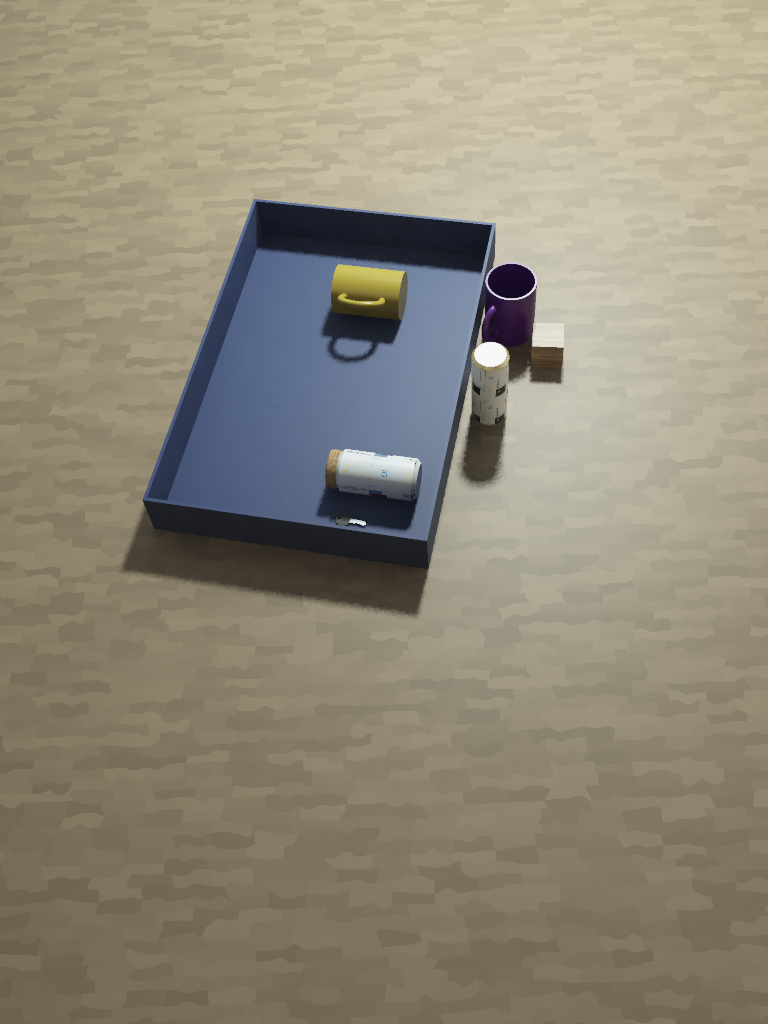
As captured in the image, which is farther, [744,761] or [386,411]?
[386,411]

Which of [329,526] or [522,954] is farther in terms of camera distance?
[329,526]

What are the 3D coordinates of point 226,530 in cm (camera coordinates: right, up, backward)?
(-22.1, -2.6, -168.5)

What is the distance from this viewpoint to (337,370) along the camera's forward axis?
1.860 m

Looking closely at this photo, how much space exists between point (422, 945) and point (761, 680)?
54.6cm

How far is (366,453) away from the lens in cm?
170.2

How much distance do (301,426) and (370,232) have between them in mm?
387

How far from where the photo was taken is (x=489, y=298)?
180.6cm

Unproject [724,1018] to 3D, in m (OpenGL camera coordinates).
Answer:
(0.376, -0.560, -1.329)

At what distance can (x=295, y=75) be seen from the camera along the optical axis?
225.8 cm

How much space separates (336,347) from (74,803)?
0.793 m

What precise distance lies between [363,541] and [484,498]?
0.201 metres

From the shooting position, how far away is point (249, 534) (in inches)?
66.21

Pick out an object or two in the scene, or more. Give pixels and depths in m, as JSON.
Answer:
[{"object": "mug", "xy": [507, 313], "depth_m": 1.806}, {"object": "jar", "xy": [374, 474], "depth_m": 1.682}]

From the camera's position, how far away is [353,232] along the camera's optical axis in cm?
198.5

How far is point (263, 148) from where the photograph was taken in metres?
2.152

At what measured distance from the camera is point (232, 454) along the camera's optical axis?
178.4 centimetres
